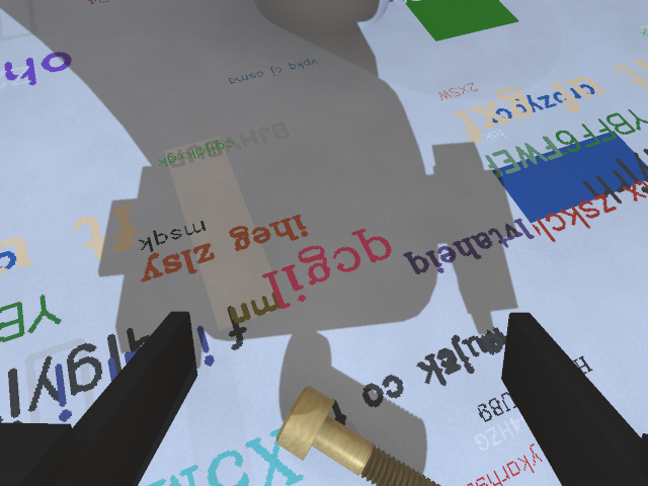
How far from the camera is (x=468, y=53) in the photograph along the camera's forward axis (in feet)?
0.611

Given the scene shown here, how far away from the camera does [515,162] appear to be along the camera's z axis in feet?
0.516

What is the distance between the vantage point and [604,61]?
0.188 meters

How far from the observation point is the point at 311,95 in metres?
0.169

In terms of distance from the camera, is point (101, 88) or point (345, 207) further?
point (101, 88)

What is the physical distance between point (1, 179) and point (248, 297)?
0.308 ft

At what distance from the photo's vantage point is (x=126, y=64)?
17.2 cm

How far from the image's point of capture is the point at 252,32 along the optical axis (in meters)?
0.185

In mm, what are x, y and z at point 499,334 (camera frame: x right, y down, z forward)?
(51, 27, 125)

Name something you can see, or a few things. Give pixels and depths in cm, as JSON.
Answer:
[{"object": "bolt", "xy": [340, 442], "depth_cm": 9.8}]

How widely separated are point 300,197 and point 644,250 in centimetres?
11.5

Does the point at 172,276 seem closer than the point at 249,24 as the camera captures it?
Yes

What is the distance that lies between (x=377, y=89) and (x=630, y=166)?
0.325 feet

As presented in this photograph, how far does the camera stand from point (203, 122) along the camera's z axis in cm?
15.9

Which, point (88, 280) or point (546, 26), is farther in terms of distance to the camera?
point (546, 26)

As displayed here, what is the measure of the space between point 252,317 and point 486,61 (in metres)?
0.148

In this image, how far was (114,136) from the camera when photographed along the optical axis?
15.4 centimetres

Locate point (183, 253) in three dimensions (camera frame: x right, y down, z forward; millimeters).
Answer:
(-43, 3, 132)
